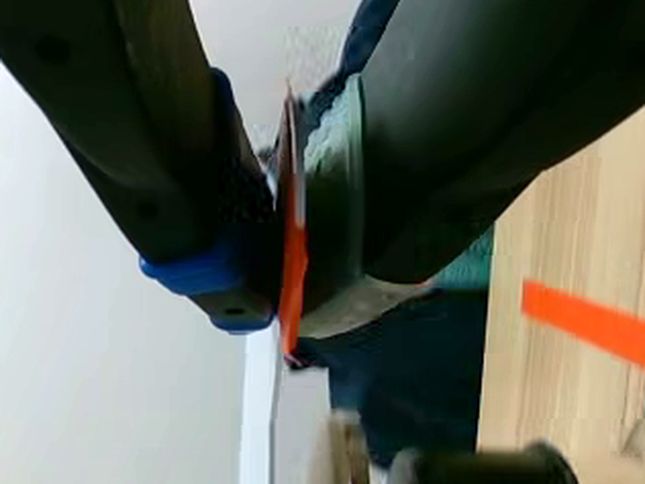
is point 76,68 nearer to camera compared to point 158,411 Yes
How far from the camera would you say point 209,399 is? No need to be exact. The depth of point 209,399 is 989 millimetres.
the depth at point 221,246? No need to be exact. The camera is separated from point 221,246 by 99 millimetres.
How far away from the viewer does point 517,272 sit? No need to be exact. The depth of point 517,272 is 499 millimetres.
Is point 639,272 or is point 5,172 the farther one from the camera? Between point 639,272 and point 5,172, the more distant from the lens is point 5,172.
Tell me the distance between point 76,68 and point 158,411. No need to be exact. The estimated distance from point 158,411 to point 76,68 is 948 millimetres.
